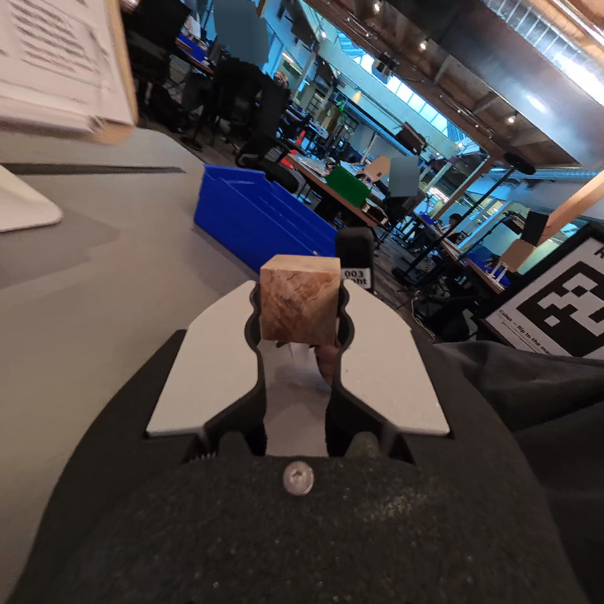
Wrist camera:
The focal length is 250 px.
Between the spot at (165, 101) and the spot at (572, 331), the one that lies farther from the camera is the spot at (165, 101).
For the spot at (472, 276) versus the spot at (484, 71), closer to the camera is the spot at (472, 276).
The spot at (289, 188) sits 7.3 feet from the camera.
The spot at (148, 8) appears at a camera distance of 6.2 feet.
The camera depth at the spot at (397, 450) is 0.2 feet.
